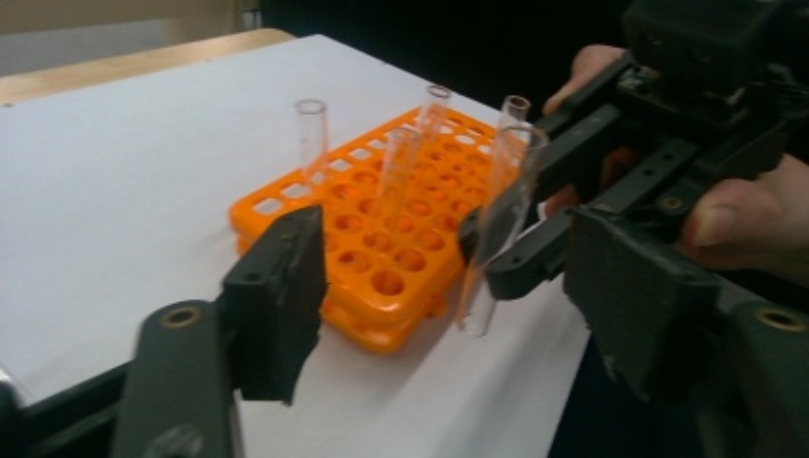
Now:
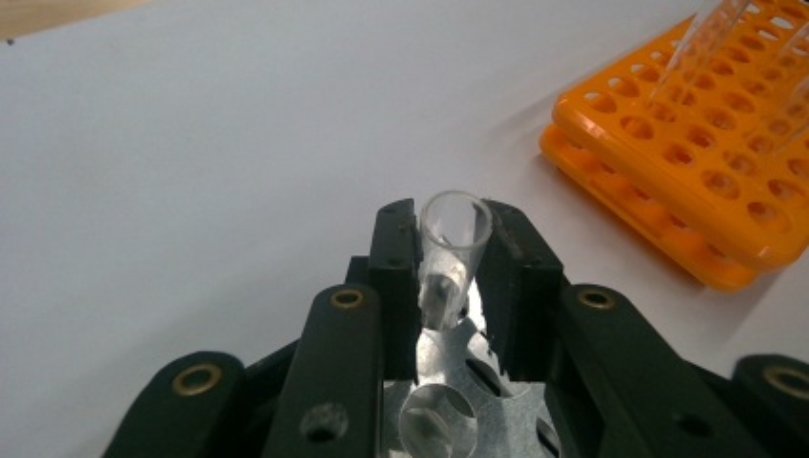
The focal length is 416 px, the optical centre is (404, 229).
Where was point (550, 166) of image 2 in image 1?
hidden
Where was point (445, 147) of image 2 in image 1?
[150, 260]
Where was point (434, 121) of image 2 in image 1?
[145, 236]
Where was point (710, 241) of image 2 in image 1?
[348, 310]
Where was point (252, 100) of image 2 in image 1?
out of view
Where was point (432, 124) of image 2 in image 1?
[141, 240]
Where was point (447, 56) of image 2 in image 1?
[176, 175]
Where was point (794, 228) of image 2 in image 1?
[406, 288]
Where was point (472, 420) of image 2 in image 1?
out of view
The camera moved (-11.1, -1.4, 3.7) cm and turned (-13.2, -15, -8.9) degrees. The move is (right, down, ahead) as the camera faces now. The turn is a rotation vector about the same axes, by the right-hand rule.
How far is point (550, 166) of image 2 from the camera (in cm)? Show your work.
Same point in image 1: hidden, so can't triangulate
Estimated depth ≈ 25.2 cm
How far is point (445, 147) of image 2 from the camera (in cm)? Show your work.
Same point in image 1: (150, 260)
Lens distortion: small
Corrected for the turn = (150, 260) rotated by (13.2, 15, 8.9) degrees = (284, 137)
Shift in x = 284 − 445 = -161 px
Pixels from centre = 284 − 404 = -120 px
Depth = (focal length × move right − pixels from centre × move ahead) ÷ shift = (416 × (-11.1) − (-120) × 3.7) ÷ (-161) = (-4617.6 − (-444)) ÷ (-161) = -4173.6 ÷ (-161) = 25.9 cm
